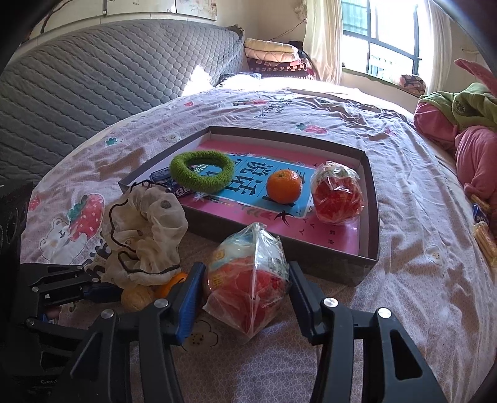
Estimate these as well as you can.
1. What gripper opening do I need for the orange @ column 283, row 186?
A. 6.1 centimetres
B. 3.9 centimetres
B
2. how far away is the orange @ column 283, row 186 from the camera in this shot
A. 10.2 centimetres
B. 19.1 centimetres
B
